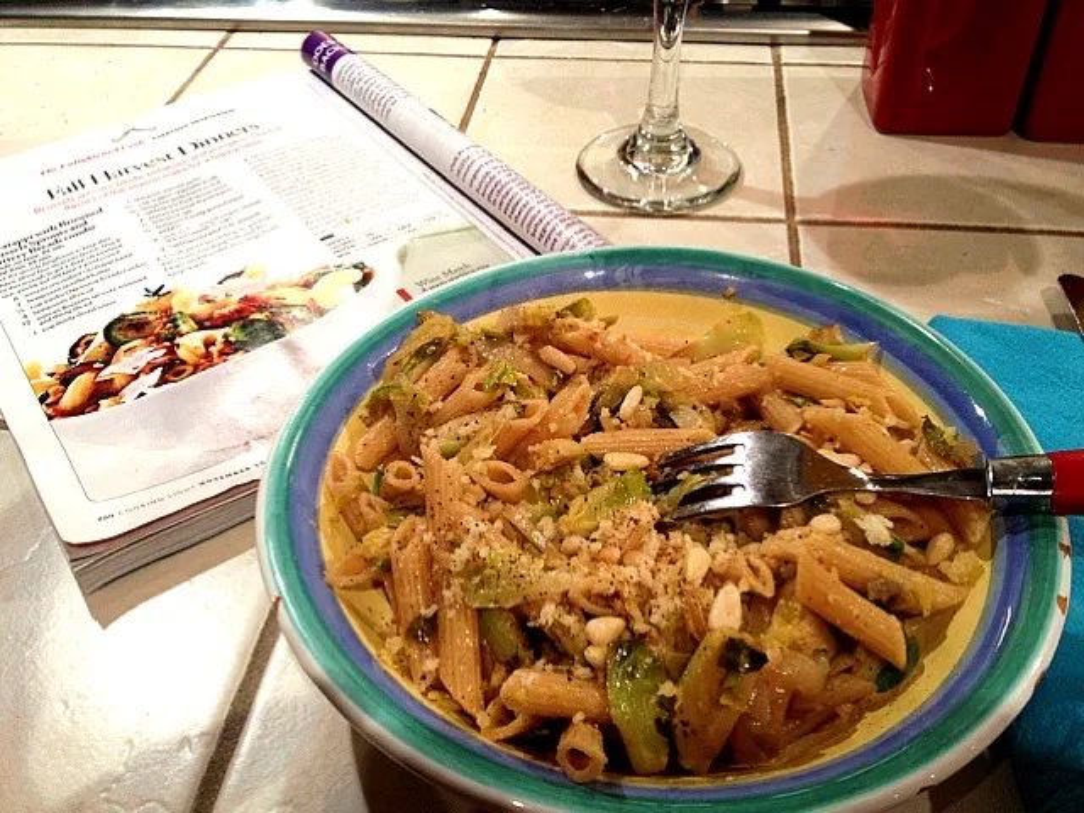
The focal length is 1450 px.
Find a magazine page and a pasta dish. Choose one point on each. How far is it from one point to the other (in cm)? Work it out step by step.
Magazine page: pixel (451, 149), depth ≈ 61.8 cm
Pasta dish: pixel (597, 556), depth ≈ 41.7 cm
Gap across the image ≈ 16.2 cm
Depth gap = 61.8 - 41.7 = 20.1 cm
Total distance = √(gap across the image² + depth gap²) = √(16.2² + 20.1²) = 25.8 cm
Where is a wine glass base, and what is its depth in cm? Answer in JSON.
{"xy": [658, 185], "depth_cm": 63.3}
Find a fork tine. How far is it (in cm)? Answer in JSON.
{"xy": [690, 471], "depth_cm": 43.5}
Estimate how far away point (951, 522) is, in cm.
42.6
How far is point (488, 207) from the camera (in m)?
0.599
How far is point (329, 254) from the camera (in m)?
0.583
